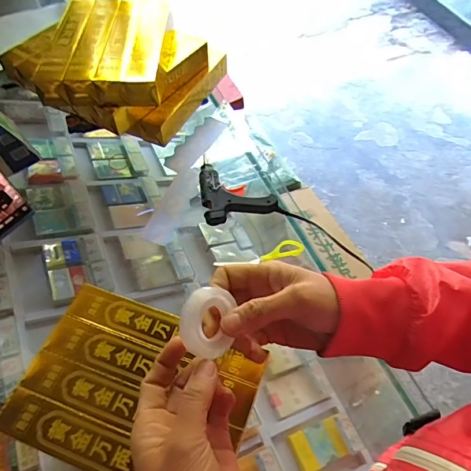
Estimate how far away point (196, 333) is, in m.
0.288
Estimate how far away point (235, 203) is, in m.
0.593
